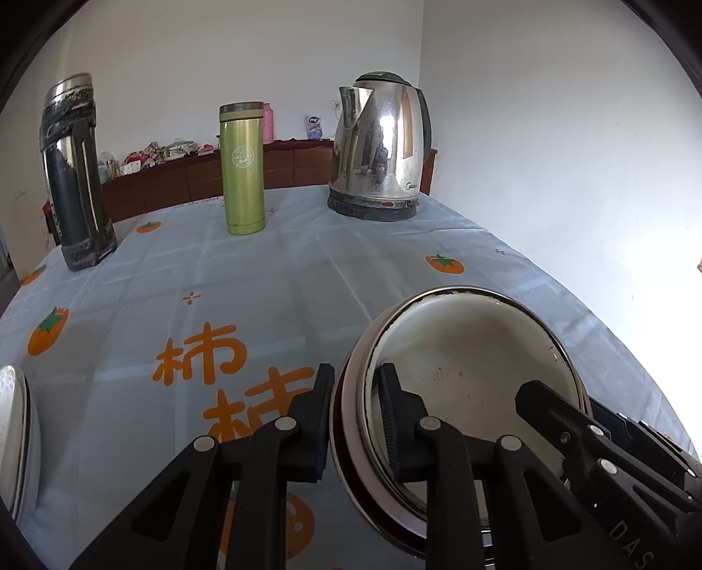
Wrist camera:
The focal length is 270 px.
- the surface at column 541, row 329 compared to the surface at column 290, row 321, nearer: surface at column 541, row 329
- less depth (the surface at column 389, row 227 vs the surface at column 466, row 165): surface at column 389, row 227
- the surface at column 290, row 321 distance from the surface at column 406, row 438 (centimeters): 16
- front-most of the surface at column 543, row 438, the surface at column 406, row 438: surface at column 406, row 438
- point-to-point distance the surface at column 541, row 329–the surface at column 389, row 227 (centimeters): 31
